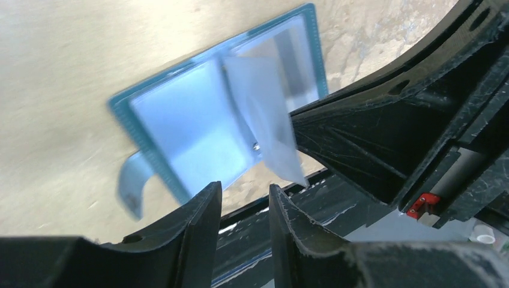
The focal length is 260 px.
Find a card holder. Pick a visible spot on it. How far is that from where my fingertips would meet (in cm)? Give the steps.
Where the fingertips would meet: pixel (244, 188), depth ≈ 14.8 cm
Card holder: pixel (204, 113), depth ≈ 18.3 cm
Ahead = object depth - fingertip depth = 18.3 - 14.8 = 3.5 cm
Right of the fingertips ≈ -3.0 cm
Down from the fingertips ≈ -4.7 cm
Distance = √(ahead² + right² + down²) = √(3.5² + (-3.0)² + (-4.7)²) = 6.6 cm
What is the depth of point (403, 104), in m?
0.12
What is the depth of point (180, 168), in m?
0.19
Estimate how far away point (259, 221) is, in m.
0.26
